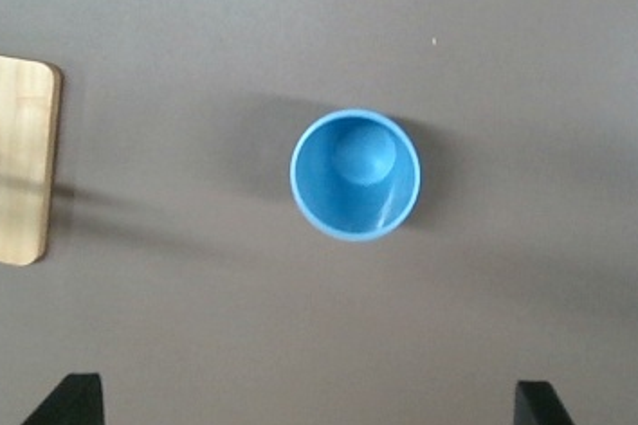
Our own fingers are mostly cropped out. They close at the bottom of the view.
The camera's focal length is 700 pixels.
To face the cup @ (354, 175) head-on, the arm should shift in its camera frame up.
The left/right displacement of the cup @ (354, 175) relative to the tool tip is 1.0 centimeters right.
